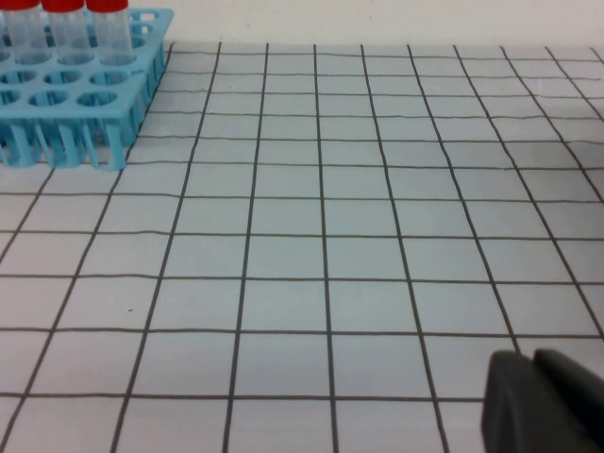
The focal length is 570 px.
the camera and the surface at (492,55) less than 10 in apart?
nope
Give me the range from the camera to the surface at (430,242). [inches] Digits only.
15
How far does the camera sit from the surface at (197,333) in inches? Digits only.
13
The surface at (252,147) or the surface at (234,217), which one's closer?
surface at (234,217)
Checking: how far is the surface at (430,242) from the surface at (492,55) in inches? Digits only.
13
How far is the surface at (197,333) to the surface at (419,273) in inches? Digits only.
6
